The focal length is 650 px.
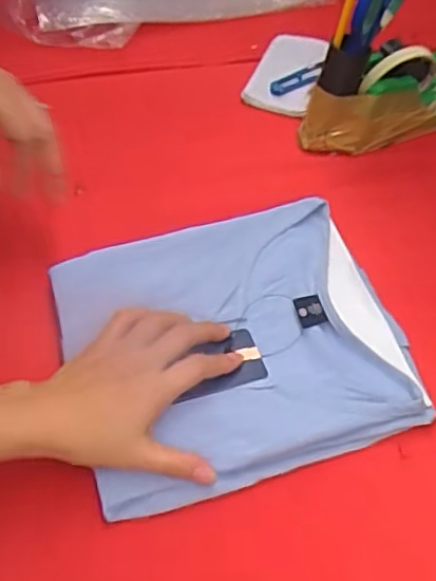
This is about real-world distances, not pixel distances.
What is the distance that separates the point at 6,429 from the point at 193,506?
14.4 centimetres

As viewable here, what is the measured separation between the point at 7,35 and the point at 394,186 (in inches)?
20.83

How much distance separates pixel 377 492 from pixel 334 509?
34 mm

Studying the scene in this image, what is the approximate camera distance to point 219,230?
0.583 meters

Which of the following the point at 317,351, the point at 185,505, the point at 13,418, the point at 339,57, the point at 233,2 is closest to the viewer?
the point at 13,418

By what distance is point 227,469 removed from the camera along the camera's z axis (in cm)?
46.6

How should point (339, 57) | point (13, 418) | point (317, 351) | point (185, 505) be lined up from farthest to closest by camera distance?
point (339, 57) → point (317, 351) → point (185, 505) → point (13, 418)

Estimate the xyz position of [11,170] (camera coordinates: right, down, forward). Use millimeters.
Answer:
(-166, -96, 507)

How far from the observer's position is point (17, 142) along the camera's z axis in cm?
48.4

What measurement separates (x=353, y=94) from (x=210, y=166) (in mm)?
163

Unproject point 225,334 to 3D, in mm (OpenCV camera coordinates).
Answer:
(5, 34, 511)

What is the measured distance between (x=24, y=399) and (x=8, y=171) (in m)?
0.188

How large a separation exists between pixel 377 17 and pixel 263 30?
0.885 feet

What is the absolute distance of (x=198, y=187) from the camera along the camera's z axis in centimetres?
68.2

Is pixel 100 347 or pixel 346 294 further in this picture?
pixel 346 294

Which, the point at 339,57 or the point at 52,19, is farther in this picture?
the point at 52,19

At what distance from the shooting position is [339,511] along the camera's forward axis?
47.6 centimetres

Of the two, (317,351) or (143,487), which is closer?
(143,487)

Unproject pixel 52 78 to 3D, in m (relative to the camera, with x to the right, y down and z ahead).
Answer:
(-0.204, -0.260, 0.769)

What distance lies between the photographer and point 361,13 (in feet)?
1.852

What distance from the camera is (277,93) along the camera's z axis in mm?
734

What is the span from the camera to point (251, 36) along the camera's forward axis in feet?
2.659

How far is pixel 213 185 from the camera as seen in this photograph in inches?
26.70
